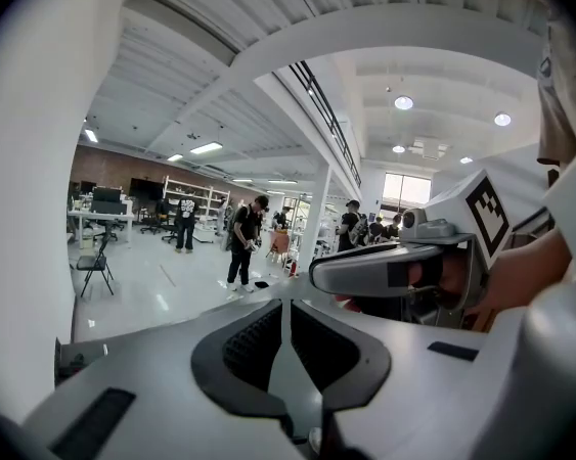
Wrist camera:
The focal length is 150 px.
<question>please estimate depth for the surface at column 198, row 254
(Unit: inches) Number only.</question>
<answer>147.6</answer>
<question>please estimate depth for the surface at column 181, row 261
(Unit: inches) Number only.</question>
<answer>119.8</answer>
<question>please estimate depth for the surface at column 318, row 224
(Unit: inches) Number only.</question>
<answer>129.0</answer>
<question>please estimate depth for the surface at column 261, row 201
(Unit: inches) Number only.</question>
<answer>91.3</answer>
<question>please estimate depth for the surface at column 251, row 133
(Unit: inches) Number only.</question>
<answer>109.4</answer>
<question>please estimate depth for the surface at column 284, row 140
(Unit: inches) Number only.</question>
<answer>115.7</answer>
